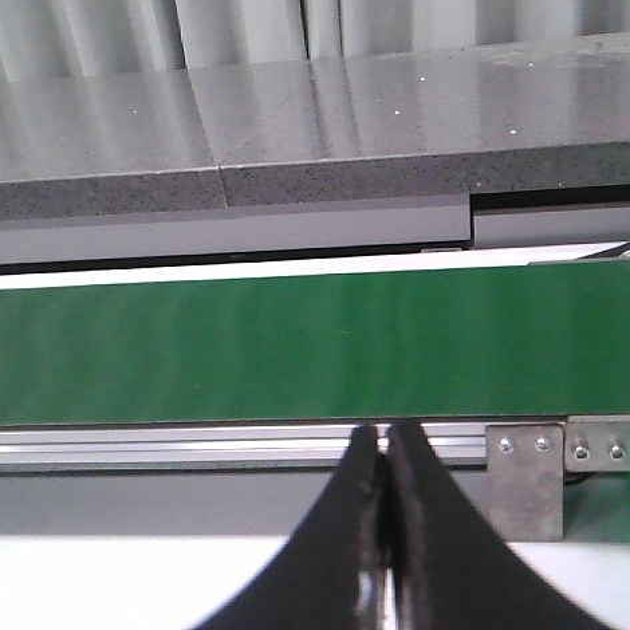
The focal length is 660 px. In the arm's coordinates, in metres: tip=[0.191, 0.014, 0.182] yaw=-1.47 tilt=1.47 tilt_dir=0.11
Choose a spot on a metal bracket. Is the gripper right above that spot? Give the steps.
Metal bracket: pixel (526, 475)
Spot straight below the gripper: below the image
Offset right in the image ~ 0.052 m
Offset up in the image ~ 0.143 m
Image right, in the arm's axes = (cos(yaw), sin(yaw)) = (cos(-1.47), sin(-1.47)) = (0.101, -0.995)
Image up, in the arm's axes = (-sin(yaw), cos(yaw)) = (0.995, 0.101)
Move = offset right * image right + offset up * image up = 0.052 * (0.101, -0.995) + 0.143 * (0.995, 0.101) = (0.148, -0.037) m
Goal = tip + move = (0.191, 0.014) + (0.148, -0.037) = (0.339, -0.023) m
Length of the move = sqrt(0.148**2 + (-0.037)**2) = 0.153 m
Lined up (within 0.02 m)? 0.153 >= 0.02, so no
